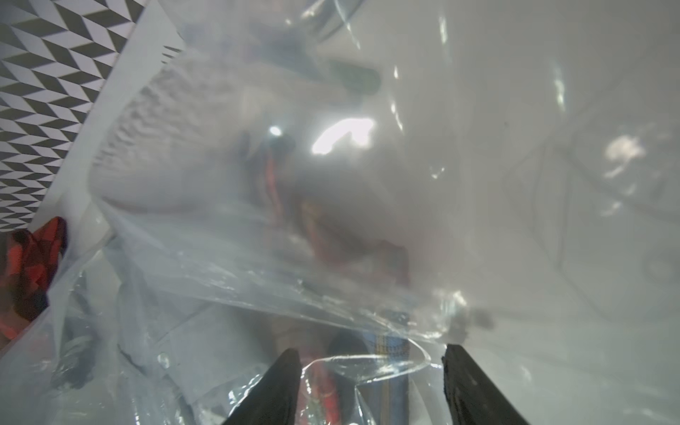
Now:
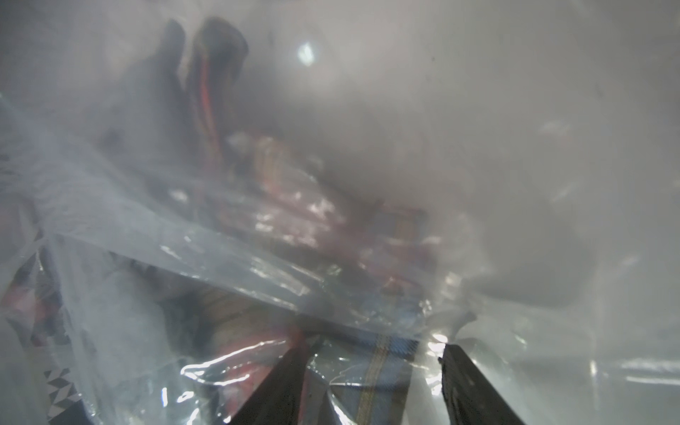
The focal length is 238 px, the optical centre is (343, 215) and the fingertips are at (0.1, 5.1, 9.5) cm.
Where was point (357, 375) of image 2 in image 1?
[376, 377]
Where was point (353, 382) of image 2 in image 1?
[374, 383]
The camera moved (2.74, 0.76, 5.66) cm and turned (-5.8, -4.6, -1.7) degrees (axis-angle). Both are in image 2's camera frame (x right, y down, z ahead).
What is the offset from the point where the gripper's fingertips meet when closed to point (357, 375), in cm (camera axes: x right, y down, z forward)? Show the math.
In image 1: (376, 377)
Lens distortion: small
Corrected for the turn = (376, 377) rotated by (5.8, 4.6, 1.7) degrees = (389, 347)
Shift in x = 389 - 357 = 32 px
Pixels from centre = 389 - 343 = 46 px
Depth = (focal length × move right - pixels from centre × move ahead) / shift = (238 × 2.74 - 46 × 5.66) / 32 = (652.12 - 260.36) / 32 = 391.76 / 32 = 12.2 cm
Right of the camera ≈ 0.7 cm
Down from the camera ≈ 7.6 cm
From the fingertips = (right, down, depth) - fingertips = (0.7, 7.6, 12.2) - (0.1, 5.1, 9.5) = (0.6, 2.5, 2.7) cm
Is that point where the fingertips would close? no
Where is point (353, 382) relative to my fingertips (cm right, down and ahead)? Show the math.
In image 1: (374, 383)
Lens distortion: small, but non-square pixels can throw off triangulation
Depth ≈ 12.0 cm
Right of the camera ≈ 0.5 cm
Down from the camera ≈ 7.8 cm
From the fingertips = (right, down, depth) - fingertips = (0.5, 7.8, 12.0) - (0.1, 5.1, 9.5) = (0.4, 2.7, 2.5) cm
Is that point where the fingertips would close? no
